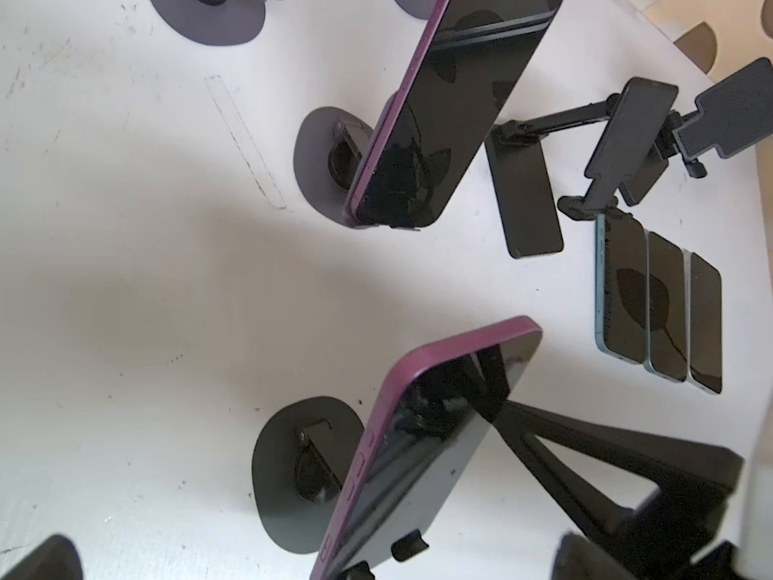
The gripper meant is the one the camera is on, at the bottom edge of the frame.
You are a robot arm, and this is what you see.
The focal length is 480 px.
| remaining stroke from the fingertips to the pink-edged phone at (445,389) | 0.068 m |
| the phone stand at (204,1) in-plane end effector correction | 0.070 m left; 0.107 m up |
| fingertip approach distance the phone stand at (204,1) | 0.295 m |
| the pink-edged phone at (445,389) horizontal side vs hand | right |
